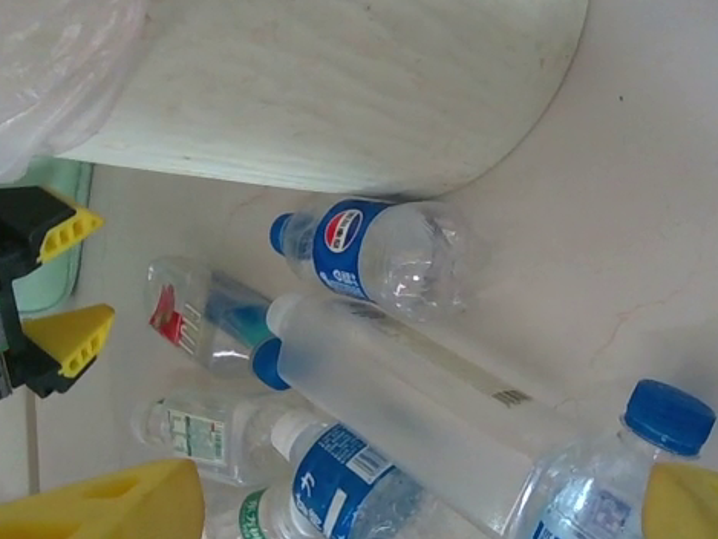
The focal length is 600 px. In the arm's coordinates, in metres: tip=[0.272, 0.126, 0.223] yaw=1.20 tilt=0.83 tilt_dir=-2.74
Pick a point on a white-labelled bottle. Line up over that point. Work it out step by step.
White-labelled bottle: at (481, 443)
Going straight down, the gripper lands at: (713, 388)
Offset right in the image: about -0.087 m
Offset up in the image: about -0.025 m
Image right, in the arm's axes = (cos(yaw), sin(yaw)) = (cos(1.20), sin(1.20)) = (0.362, 0.932)
Image up, in the arm's axes = (-sin(yaw), cos(yaw)) = (-0.932, 0.362)
Move = offset right * image right + offset up * image up = -0.087 * (0.362, 0.932) + (-0.025) * (-0.932, 0.362) = (-0.008, -0.090) m
New position = tip + move = (0.272, 0.126) + (-0.008, -0.090) = (0.264, 0.036) m
Length of the move = sqrt((-0.008)^2 + (-0.090)^2) = 0.090 m
Lined up before moving (within 0.02 m)? 0.090 >= 0.02, so no
